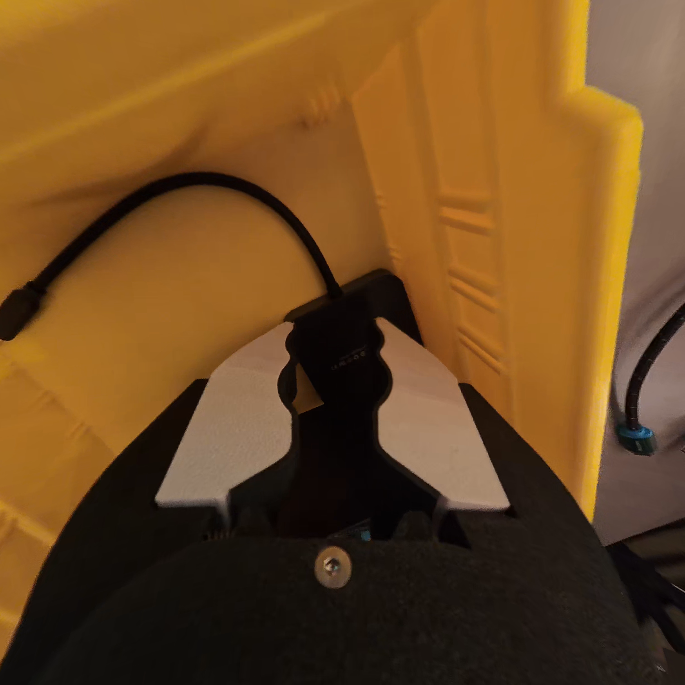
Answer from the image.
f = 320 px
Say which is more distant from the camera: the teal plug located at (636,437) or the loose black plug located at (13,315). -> It's the teal plug.
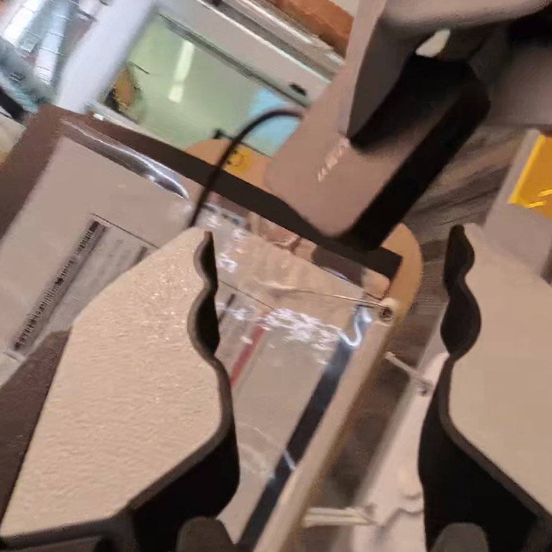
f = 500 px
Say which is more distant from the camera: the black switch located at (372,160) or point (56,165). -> It's point (56,165).
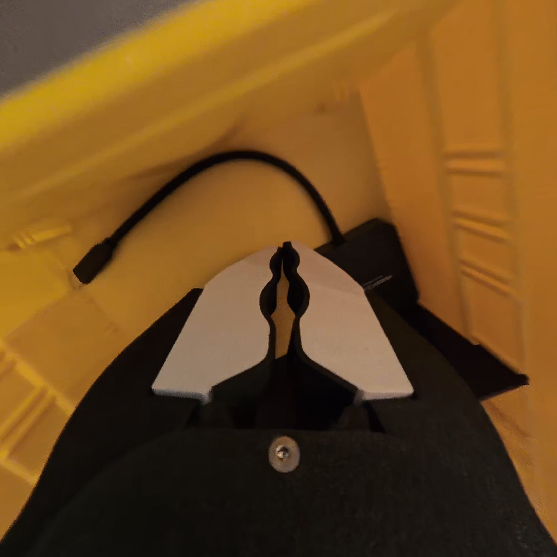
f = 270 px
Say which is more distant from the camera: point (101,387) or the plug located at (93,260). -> It's the plug located at (93,260).
